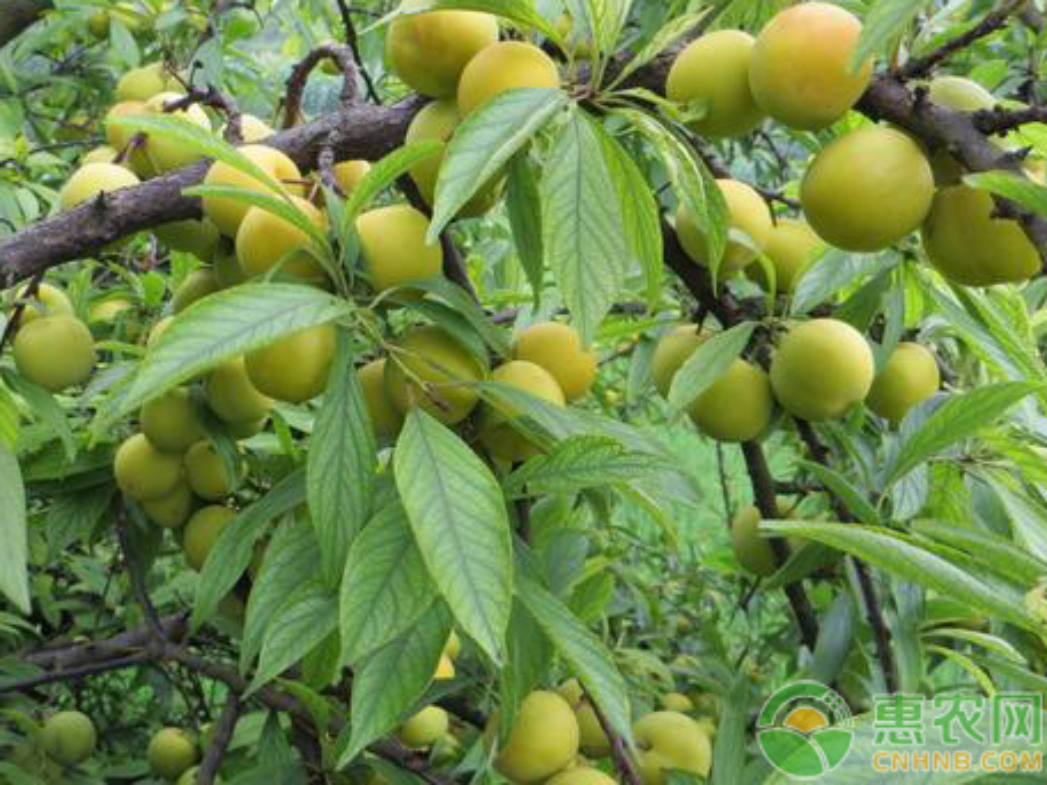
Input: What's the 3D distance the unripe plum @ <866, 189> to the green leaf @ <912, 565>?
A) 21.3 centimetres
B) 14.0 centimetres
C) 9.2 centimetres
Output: B) 14.0 centimetres
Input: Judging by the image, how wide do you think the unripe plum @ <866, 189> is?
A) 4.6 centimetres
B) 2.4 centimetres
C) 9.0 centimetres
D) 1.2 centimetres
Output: A) 4.6 centimetres
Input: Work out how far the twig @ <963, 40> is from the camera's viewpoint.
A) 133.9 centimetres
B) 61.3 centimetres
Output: B) 61.3 centimetres
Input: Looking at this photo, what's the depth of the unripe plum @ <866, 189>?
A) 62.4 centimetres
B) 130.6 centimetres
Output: A) 62.4 centimetres
